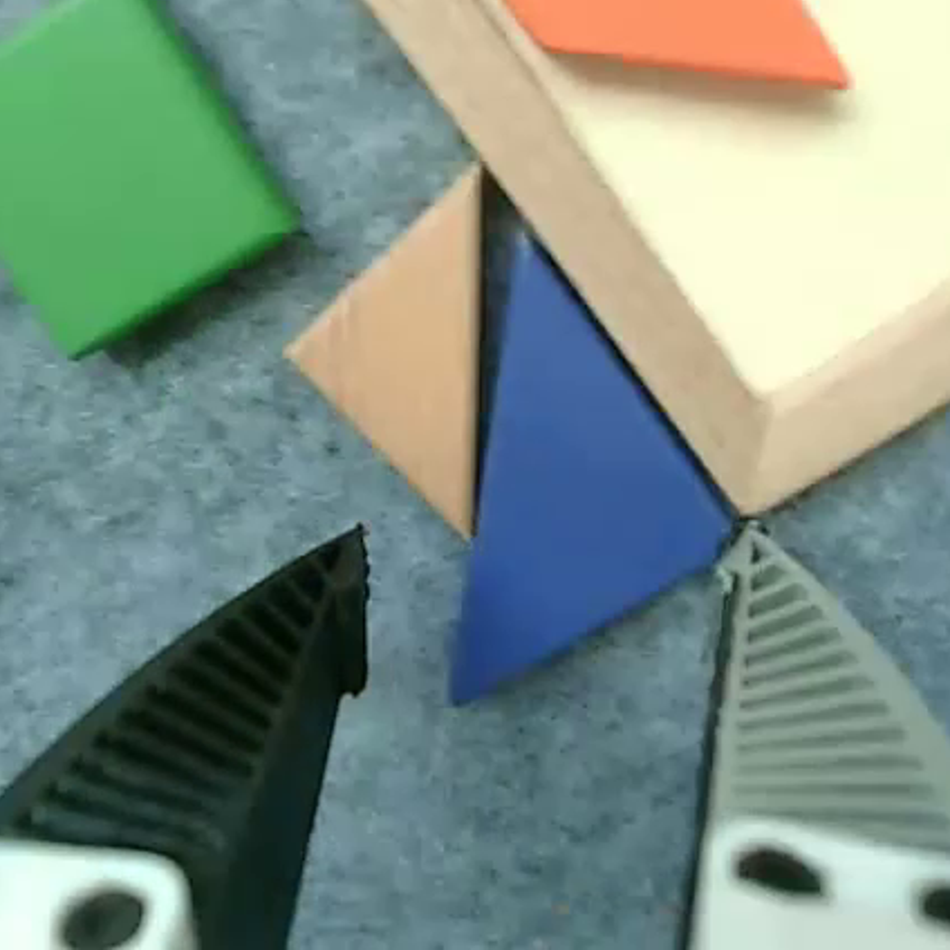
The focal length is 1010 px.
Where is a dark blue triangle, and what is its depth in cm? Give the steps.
Pixel: (576, 482)
Edges: (478, 451), (704, 469)
Span in the image = √((704 − 478)² + (469 − 451)²) = 227 px
Actual span ≈ 2.9 cm
Distance from the camera = focal length × actual span ÷ span in the image = 1010 × 2.9 ÷ 227 = 12.9 cm
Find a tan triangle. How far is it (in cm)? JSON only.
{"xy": [408, 350], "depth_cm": 12.6}
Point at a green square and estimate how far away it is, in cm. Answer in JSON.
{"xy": [97, 153], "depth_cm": 12.1}
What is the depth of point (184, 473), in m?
0.143
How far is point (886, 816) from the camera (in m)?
0.080
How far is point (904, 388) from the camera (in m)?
0.123
